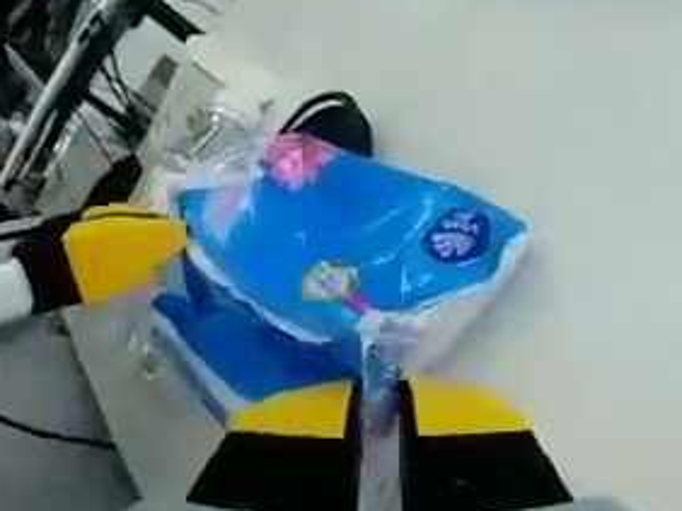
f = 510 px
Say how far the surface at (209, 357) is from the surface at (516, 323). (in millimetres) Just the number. 110
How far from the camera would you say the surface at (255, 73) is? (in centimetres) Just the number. 32.3
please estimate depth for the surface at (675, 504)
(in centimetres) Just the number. 8.5
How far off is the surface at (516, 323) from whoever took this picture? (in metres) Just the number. 0.138
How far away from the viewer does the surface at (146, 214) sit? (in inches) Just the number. 7.5
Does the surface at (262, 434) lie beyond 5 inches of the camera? no
